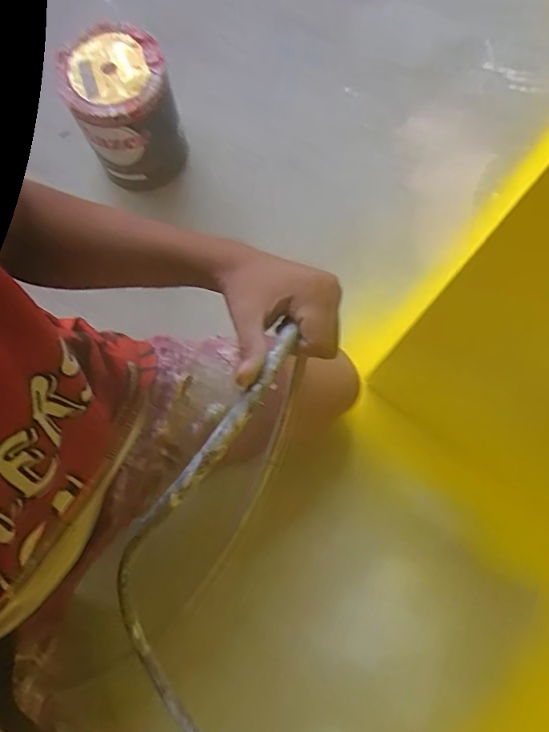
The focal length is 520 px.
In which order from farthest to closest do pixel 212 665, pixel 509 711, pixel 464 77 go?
pixel 464 77, pixel 212 665, pixel 509 711

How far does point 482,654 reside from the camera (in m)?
0.749

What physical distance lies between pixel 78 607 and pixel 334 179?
879mm

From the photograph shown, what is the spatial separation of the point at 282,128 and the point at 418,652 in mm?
984

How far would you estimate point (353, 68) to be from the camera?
1153mm

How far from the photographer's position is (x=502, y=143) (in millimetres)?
971

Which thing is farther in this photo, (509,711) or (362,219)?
(362,219)

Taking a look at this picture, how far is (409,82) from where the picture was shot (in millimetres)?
1048

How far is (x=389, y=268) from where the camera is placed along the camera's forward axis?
3.110 ft

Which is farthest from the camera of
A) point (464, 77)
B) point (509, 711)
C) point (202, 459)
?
point (464, 77)

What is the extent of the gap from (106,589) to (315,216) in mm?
794

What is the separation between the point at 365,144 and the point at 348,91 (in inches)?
4.35

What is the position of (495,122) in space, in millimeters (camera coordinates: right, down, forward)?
(423, -464, 992)

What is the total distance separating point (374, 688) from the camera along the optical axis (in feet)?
2.507

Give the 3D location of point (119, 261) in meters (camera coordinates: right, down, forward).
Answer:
(-0.137, -0.093, 0.460)

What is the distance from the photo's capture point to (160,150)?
0.871 meters

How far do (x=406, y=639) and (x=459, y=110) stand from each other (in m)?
0.969

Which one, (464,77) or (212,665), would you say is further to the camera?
(464,77)

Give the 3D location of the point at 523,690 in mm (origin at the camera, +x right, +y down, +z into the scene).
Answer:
(341, 444, 710)

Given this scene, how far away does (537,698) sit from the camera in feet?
2.295

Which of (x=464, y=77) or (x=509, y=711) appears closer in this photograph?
(x=509, y=711)

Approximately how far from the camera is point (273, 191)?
1.127 m

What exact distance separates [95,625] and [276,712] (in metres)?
0.294
